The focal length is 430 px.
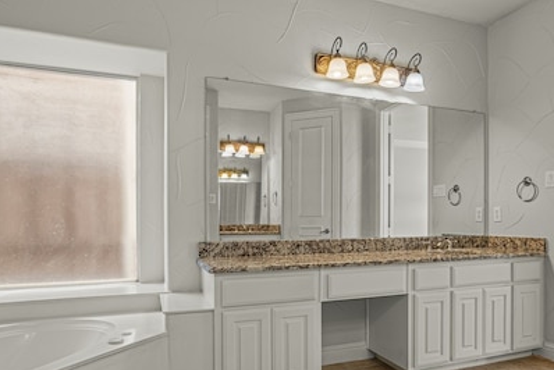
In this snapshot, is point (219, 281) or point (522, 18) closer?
point (219, 281)

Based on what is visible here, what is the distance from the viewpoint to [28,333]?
7.47ft

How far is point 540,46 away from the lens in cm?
303

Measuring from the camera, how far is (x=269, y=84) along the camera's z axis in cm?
293

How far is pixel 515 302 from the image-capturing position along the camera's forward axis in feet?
9.10

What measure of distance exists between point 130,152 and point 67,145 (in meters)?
0.38

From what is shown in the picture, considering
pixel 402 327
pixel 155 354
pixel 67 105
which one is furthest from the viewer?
pixel 67 105

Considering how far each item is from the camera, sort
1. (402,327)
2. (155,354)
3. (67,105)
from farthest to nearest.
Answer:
(67,105)
(402,327)
(155,354)

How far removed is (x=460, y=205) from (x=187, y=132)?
2.16m

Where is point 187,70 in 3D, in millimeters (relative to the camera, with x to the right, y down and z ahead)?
(-530, -683, 2784)

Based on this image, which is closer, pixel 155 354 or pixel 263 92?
pixel 155 354

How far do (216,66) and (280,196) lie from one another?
0.91 meters

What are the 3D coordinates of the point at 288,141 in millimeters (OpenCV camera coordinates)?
(90, -286, 2967)

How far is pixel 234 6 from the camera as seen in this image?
113 inches

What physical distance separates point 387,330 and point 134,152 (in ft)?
7.05

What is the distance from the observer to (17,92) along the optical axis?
3.00 metres

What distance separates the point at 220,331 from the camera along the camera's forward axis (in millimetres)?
2174

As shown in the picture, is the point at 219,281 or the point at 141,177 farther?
the point at 141,177

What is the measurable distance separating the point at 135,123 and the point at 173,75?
619 millimetres

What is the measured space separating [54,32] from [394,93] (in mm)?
2162

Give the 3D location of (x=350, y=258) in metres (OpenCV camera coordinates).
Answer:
(0.46, 0.46, 2.63)

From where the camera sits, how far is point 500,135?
331 centimetres

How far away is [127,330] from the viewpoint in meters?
2.14
